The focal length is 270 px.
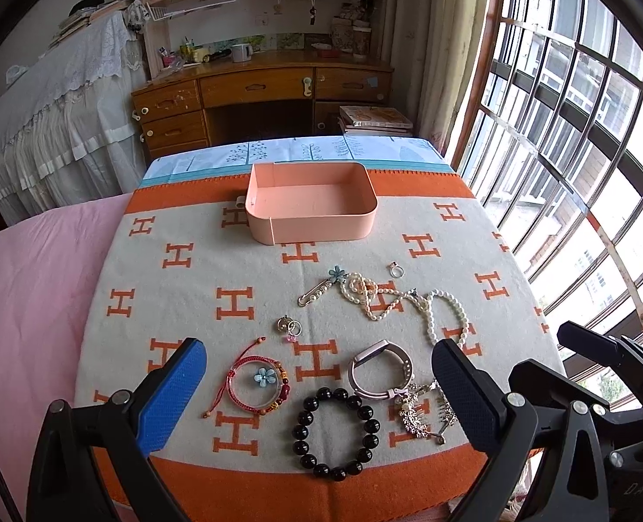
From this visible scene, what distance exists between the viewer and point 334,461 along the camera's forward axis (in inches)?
7.92

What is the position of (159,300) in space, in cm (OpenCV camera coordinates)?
(-21.0, 5.0, 30.0)

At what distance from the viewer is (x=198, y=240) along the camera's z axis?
36.2cm

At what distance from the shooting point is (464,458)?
194 mm

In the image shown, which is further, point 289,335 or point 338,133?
point 338,133

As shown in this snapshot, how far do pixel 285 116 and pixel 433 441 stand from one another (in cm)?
155.3

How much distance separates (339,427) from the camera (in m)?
0.224

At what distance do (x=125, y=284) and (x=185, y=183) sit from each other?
228mm

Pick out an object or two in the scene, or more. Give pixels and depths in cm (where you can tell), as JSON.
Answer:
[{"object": "black bead bracelet", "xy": [336, 433]}, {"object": "orange-and-grey H-pattern blanket", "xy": [178, 301], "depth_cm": 30.0}, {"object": "ring", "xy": [395, 269]}, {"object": "gold hair comb", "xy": [423, 414], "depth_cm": 22.9}, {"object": "wooden desk", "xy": [265, 96], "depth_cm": 98.3}, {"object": "pink sheet", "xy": [25, 301]}]

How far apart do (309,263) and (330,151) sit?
11.52 inches

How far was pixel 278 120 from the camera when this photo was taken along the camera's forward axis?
1.380 metres

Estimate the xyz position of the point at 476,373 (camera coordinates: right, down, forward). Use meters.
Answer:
(0.056, 0.040, 0.079)

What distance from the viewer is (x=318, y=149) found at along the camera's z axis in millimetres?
525

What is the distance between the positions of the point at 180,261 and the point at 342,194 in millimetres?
268

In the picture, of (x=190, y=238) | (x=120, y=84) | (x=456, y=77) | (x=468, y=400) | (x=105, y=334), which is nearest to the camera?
(x=468, y=400)

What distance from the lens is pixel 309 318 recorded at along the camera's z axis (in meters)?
0.296

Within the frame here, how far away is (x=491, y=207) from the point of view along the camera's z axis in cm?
87.9

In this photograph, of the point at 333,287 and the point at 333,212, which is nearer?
the point at 333,287
